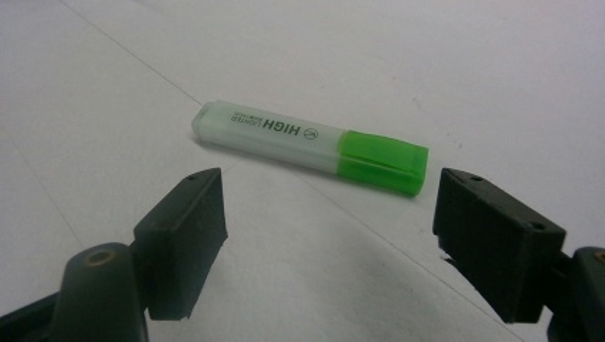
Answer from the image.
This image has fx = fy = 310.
distance camera the surface at 240,288
Tell me briefly.
Approximately 12.3 cm.

distance camera the highlighter at 307,146
Tell me briefly.
Approximately 14.9 cm.

distance camera the surface at 253,298
Tell me briefly.
Approximately 12.0 cm.

